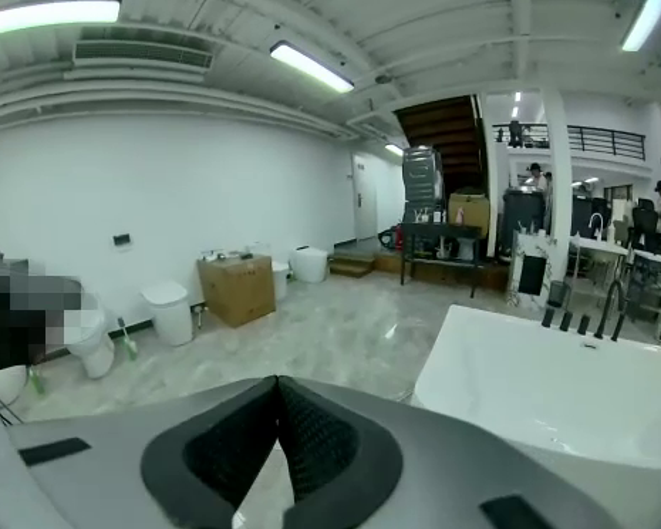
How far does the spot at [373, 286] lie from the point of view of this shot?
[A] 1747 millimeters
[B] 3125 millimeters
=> [B]
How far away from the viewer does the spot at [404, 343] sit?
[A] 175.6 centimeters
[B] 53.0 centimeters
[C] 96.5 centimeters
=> [A]
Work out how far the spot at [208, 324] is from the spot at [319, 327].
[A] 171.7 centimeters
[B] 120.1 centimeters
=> [B]
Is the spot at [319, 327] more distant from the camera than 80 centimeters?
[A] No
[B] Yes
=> [B]
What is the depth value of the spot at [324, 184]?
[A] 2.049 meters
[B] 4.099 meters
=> [B]
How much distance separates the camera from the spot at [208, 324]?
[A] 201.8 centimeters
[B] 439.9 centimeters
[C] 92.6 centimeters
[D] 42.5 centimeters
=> [A]
